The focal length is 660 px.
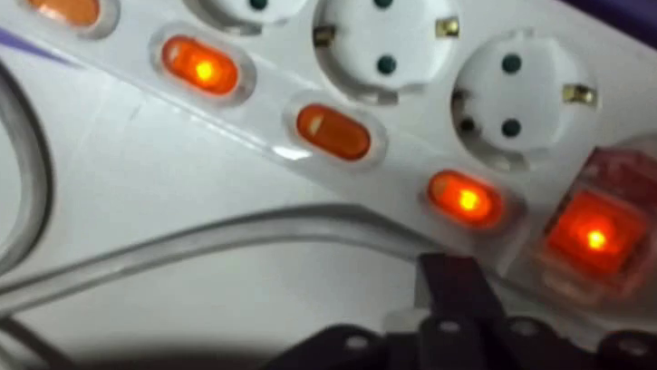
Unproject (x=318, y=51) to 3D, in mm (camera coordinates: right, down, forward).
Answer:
(-3, -38, 193)

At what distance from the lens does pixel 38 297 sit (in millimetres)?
252

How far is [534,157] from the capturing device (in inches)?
7.62

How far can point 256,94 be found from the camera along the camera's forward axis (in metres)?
0.197

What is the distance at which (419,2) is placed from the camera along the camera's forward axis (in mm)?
190

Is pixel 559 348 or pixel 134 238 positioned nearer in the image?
pixel 559 348

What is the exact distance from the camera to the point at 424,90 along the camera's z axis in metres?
0.191

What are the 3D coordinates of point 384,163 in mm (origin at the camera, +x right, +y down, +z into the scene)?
(17, -6, 196)

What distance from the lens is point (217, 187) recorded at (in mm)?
242

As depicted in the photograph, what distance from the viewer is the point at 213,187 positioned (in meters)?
0.242

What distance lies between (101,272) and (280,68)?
0.112m

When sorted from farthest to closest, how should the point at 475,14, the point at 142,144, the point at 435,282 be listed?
the point at 142,144 > the point at 475,14 > the point at 435,282

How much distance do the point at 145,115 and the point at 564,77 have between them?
0.458ft

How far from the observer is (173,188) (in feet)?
0.799

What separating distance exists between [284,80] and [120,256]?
10.1cm

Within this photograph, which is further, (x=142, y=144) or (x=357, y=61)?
(x=142, y=144)

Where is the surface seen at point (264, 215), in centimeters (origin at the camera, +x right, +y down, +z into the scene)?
(-2.4, 1.1, 24.3)

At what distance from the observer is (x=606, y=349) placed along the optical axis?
4.70 inches

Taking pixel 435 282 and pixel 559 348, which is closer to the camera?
pixel 559 348

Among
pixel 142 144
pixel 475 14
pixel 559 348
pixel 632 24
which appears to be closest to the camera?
pixel 559 348

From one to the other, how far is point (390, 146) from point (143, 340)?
0.133m

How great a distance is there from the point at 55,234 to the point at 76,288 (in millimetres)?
22

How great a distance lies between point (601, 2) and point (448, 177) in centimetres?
7.7
